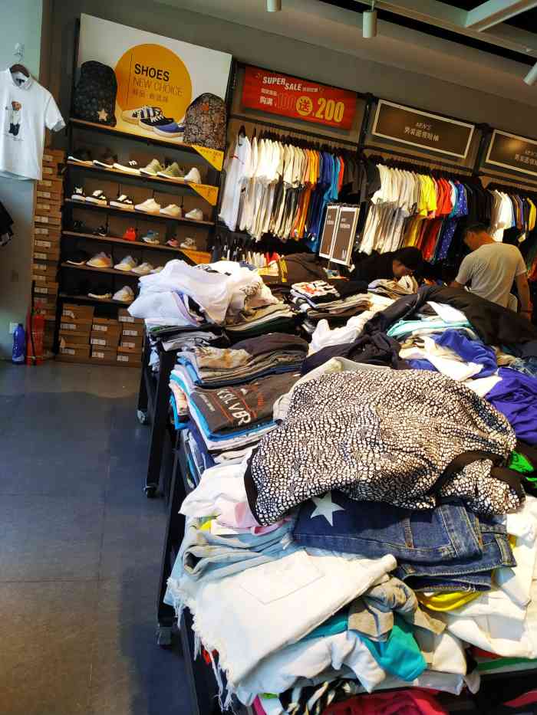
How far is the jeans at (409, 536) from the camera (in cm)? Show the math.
Opposite edges: (292, 533), (512, 554)
Real span ≈ 43.2 cm
Span in pixels = √((512 - 292)² + (554 - 533)²) = 221 px
Focal length ≈ 500 px
Distance = focal length · real span / span in pixels = 500 · 43.2 / 221 = 97.7 cm
